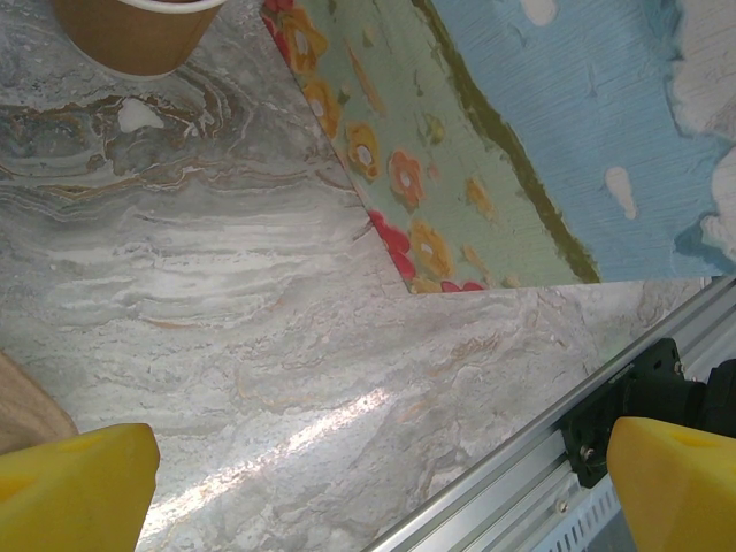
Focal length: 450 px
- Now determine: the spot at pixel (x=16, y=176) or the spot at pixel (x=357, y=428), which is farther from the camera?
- the spot at pixel (x=357, y=428)
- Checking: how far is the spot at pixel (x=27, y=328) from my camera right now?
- approximately 21.0 centimetres
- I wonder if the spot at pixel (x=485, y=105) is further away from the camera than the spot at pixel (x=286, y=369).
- nope
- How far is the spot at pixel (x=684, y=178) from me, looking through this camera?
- approximately 15.0 centimetres
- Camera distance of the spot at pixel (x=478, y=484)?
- approximately 34.6 centimetres
